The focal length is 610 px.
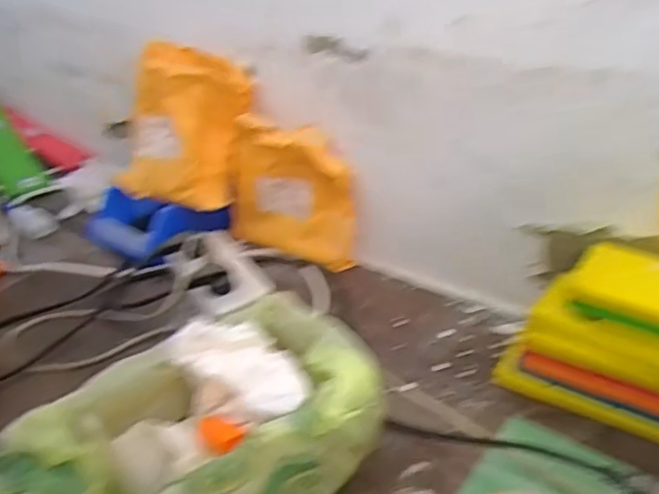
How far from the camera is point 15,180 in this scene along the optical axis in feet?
3.40

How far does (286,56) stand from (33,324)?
41.9 centimetres

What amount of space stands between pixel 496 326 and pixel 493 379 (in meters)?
0.08

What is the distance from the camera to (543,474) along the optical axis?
0.48 m

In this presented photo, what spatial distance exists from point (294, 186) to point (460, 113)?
22.6cm

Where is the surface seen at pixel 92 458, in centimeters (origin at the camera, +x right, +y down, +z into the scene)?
(-16.0, 14.3, 40.9)

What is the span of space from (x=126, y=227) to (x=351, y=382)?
1.501ft

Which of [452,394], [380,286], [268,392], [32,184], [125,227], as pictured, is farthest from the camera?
[32,184]

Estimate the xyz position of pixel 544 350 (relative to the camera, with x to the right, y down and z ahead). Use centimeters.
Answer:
(19.2, 9.3, 54.1)

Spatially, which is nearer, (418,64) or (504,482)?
(504,482)

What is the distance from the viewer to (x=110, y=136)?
1.04 metres

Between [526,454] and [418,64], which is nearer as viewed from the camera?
[526,454]

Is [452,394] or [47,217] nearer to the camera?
[452,394]

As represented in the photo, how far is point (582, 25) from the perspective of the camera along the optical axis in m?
0.46

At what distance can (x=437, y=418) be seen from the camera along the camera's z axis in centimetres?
53.7

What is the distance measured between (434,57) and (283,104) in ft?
0.73

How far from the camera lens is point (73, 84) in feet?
3.32

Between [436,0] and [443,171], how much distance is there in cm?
16.4

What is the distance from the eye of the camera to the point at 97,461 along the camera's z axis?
0.41 meters

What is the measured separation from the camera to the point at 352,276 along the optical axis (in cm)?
73.3

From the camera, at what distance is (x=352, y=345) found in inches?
19.01

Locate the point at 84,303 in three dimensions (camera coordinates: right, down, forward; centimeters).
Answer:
(-29.8, 6.9, 73.5)

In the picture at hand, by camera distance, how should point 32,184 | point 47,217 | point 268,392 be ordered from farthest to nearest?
point 32,184 > point 47,217 > point 268,392
